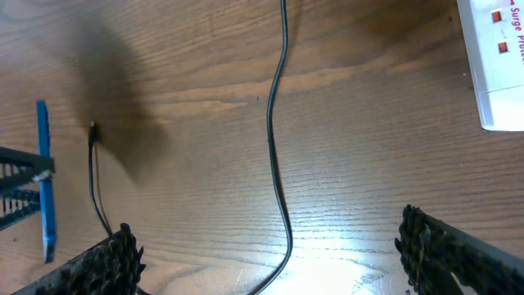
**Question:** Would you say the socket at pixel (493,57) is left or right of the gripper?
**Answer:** right

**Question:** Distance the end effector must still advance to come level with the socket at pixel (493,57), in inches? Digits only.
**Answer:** 4.9

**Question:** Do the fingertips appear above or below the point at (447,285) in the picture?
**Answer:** above

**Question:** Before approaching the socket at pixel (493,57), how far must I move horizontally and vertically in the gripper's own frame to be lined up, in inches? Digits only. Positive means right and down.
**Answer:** 6.5, -2.0

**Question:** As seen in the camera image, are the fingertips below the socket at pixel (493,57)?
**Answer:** yes

